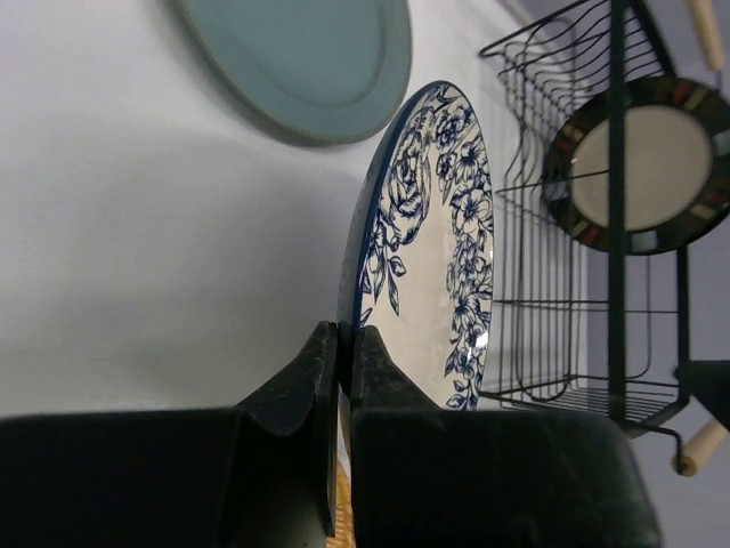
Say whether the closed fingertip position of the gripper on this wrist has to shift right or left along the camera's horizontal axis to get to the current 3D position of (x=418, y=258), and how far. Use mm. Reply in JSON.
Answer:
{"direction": "right", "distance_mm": 34}

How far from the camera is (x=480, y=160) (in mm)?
273

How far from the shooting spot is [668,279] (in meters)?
0.719

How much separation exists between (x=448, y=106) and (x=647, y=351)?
685 mm

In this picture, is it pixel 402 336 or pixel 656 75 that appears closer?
pixel 402 336

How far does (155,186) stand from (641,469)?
2.706 ft

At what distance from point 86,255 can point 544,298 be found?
0.558 metres

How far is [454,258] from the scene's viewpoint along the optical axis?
28.2 cm

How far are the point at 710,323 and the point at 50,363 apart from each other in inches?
32.39

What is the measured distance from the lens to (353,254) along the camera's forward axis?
147 mm

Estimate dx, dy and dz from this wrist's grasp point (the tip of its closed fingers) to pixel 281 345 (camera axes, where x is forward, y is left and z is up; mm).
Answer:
(149, 53, -27)

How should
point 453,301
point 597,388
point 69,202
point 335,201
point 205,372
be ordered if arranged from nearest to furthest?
point 69,202, point 205,372, point 453,301, point 335,201, point 597,388

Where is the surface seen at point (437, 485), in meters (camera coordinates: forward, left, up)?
(0.031, -0.005, -0.014)

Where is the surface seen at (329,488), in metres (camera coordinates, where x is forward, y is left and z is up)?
(0.067, 0.006, -0.031)

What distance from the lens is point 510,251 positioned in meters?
0.548

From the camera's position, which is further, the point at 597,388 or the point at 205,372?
the point at 597,388

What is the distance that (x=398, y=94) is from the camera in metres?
0.371

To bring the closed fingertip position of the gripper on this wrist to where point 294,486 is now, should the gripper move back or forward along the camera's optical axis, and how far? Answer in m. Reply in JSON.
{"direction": "back", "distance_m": 0.094}

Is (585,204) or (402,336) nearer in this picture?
(402,336)

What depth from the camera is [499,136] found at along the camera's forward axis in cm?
53.5

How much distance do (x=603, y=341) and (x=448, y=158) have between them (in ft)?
2.255

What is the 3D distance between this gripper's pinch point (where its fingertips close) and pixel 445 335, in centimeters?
14.0

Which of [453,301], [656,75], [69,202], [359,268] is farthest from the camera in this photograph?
[656,75]

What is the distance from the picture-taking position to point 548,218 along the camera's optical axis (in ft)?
2.065

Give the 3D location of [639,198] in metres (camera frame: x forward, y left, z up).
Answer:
(0.558, -0.342, 0.104)

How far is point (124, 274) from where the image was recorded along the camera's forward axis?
231 millimetres

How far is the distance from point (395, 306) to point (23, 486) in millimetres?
207
